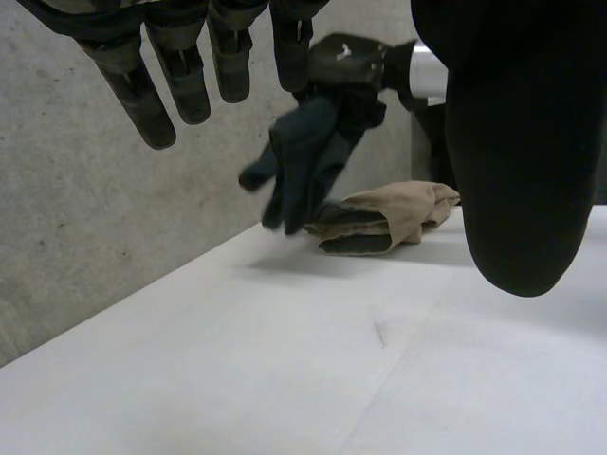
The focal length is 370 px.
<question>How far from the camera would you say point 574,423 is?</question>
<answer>Roughly 27 centimeters.</answer>
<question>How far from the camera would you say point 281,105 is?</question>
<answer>Roughly 102 centimeters.</answer>
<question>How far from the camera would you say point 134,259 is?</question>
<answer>Roughly 72 centimeters.</answer>
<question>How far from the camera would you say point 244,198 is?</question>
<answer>Roughly 93 centimeters.</answer>
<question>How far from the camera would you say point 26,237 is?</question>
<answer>Roughly 58 centimeters.</answer>
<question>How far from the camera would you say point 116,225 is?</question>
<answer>Roughly 69 centimeters.</answer>
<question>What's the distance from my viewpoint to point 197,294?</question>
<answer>Close to 63 centimeters.</answer>
